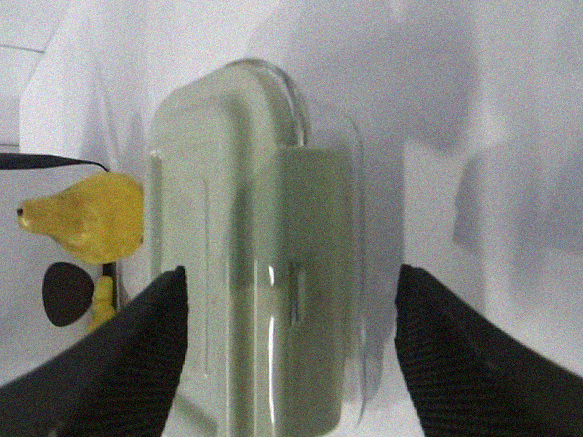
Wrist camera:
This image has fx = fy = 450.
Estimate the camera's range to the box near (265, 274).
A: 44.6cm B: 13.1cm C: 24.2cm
B: 13.1cm
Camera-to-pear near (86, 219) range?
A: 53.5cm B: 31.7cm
B: 31.7cm
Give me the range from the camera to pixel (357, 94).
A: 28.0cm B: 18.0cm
B: 18.0cm
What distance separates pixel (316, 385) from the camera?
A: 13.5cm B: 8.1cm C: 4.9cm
A: 13.5cm
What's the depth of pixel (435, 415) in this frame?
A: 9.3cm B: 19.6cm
A: 9.3cm
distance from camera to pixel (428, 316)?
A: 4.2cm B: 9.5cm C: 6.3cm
B: 9.5cm
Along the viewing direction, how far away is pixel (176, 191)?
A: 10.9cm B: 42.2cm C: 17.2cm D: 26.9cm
C: 17.2cm
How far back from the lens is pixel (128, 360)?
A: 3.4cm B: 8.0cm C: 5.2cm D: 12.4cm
B: 8.0cm
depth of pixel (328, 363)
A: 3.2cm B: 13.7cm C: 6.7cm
B: 13.7cm
